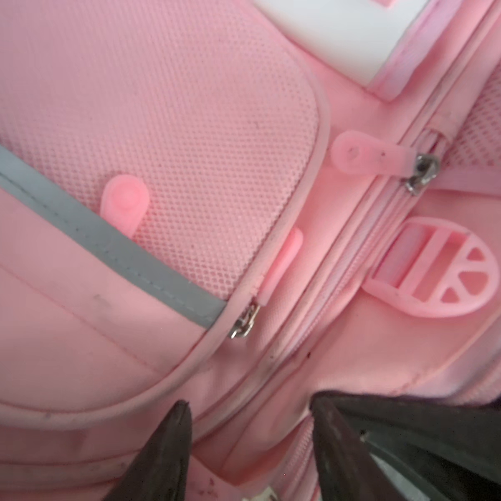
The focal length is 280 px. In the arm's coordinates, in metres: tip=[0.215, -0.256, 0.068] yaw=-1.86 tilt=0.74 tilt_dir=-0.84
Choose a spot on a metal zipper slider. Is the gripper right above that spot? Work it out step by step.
Metal zipper slider: at (427, 162)
Where the gripper would land: (237, 399)
Error right in the picture ≈ 0.053 m
Error up in the picture ≈ 0.081 m
Picture right, in the arm's axes = (cos(yaw), sin(yaw)) = (cos(-1.86), sin(-1.86)) = (-0.285, -0.958)
Picture up, in the arm's axes = (-sin(yaw), cos(yaw)) = (0.958, -0.285)
Move = error right × picture right + error up × picture up = 0.053 × (-0.285, -0.958) + 0.081 × (0.958, -0.285) = (0.062, -0.074) m
New position = tip + move = (0.215, -0.256) + (0.062, -0.074) = (0.277, -0.330) m
Length of the move = √(0.062² + (-0.074)²) = 0.097 m
Lined up (within 0.02 m)? 0.097 ≥ 0.02, so no
